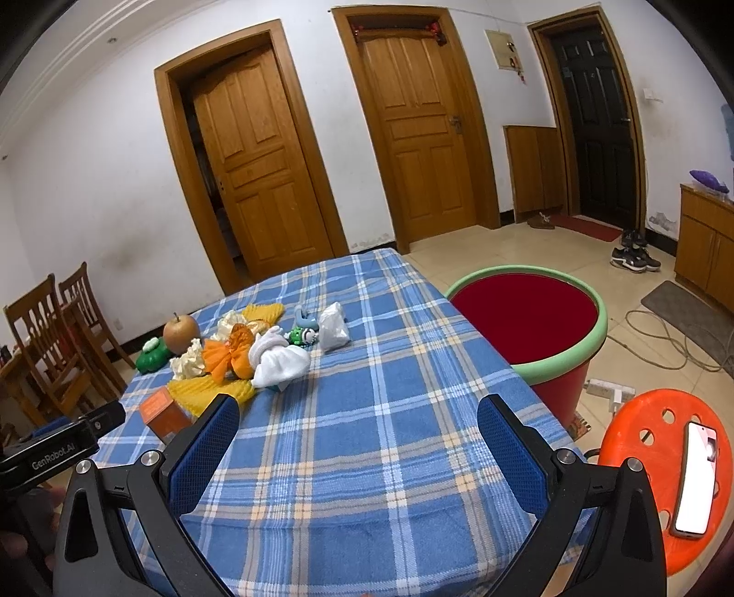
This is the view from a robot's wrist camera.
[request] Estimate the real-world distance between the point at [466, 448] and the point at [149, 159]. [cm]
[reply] 224.3 centimetres
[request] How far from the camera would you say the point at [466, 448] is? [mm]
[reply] 177 millimetres
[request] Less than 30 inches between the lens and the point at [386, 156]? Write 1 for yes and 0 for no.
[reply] 0
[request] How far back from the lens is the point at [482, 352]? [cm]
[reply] 25.6 centimetres
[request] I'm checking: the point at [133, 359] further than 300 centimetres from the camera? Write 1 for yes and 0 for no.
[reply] 0
